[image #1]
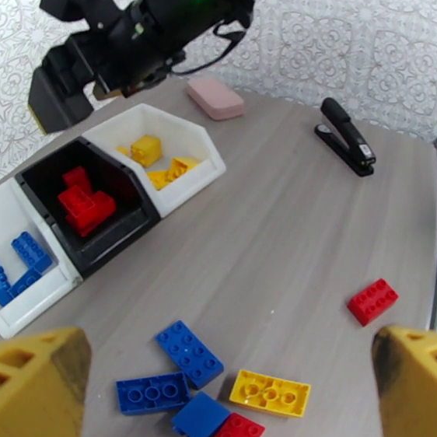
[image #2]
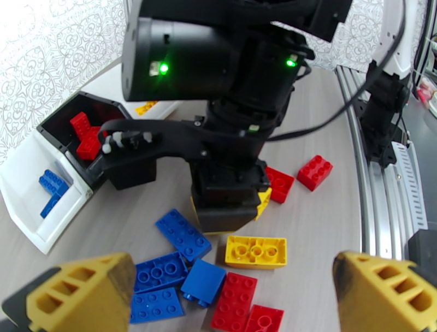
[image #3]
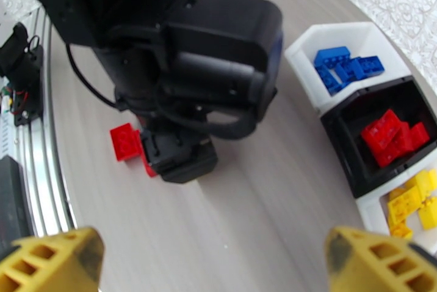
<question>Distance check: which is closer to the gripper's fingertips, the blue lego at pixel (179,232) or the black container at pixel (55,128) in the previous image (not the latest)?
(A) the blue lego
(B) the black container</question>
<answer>A</answer>
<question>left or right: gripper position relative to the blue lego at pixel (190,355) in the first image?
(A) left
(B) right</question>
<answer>B</answer>
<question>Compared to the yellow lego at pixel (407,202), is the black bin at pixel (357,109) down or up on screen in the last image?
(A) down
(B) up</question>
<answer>B</answer>
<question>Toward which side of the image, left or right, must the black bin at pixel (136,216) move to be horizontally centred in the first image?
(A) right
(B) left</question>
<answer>A</answer>
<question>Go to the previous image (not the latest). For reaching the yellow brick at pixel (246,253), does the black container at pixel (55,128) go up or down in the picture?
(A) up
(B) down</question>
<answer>B</answer>
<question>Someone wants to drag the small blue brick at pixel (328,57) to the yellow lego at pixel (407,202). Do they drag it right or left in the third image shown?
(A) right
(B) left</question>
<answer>A</answer>
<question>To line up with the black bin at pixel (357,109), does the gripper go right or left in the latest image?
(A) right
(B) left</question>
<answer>A</answer>
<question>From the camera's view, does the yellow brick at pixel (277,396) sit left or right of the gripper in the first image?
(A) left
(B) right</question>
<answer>B</answer>
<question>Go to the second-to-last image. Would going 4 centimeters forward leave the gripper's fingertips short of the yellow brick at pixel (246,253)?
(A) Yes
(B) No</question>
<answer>A</answer>
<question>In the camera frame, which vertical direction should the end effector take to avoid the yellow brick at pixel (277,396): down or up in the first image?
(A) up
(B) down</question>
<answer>A</answer>
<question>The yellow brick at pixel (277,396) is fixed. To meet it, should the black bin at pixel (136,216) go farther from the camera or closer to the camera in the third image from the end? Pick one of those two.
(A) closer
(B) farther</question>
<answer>A</answer>
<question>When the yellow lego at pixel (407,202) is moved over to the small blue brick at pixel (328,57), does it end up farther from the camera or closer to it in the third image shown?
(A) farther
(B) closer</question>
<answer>A</answer>
